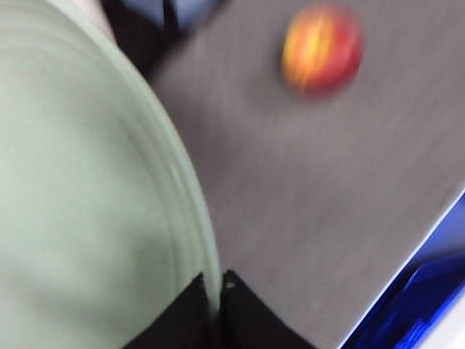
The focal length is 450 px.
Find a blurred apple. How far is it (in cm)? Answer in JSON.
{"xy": [321, 50], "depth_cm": 43.6}
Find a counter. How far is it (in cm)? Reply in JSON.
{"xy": [291, 205], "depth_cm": 44.2}
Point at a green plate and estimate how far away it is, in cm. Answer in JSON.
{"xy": [29, 205], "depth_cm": 17.8}
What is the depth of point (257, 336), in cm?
9.1
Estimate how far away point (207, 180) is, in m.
0.47
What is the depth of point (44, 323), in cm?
18.5
